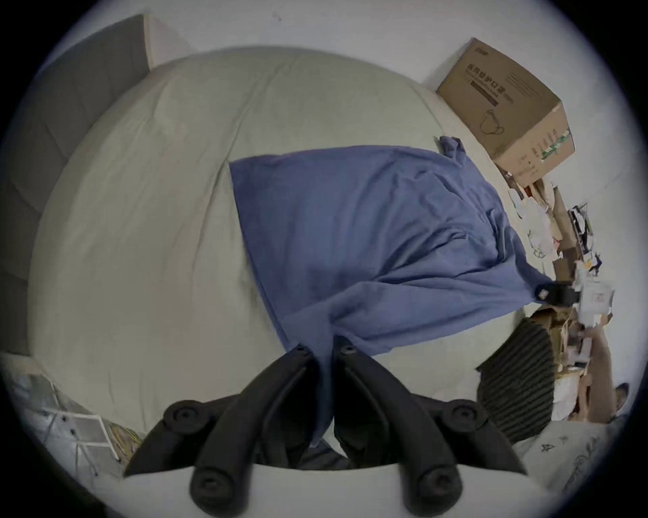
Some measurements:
Is point <396, 145> or point <331, 269> the nearer one? Format: JSON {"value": "point <331, 269>"}
How far into the scene is point <190, 225>, counting from the camera in cm? Format: JSON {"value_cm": 16.8}
Please report the distance between the lens and point <428, 219>. Give it in cm. Format: JSON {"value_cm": 25.1}
I'd like to know the distance between point <331, 269> and point <395, 241>. Give it in cm. Format: JSON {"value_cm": 9.3}
Point <307, 135> closer than point <423, 143>? Format: JSON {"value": true}
